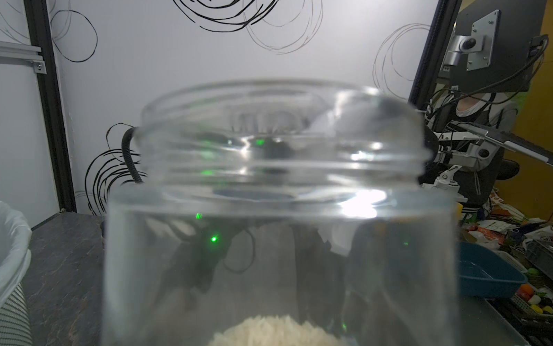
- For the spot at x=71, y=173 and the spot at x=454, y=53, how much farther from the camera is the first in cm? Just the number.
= 12.3
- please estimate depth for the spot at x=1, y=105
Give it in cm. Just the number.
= 53.5
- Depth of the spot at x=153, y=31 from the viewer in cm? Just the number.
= 60.1
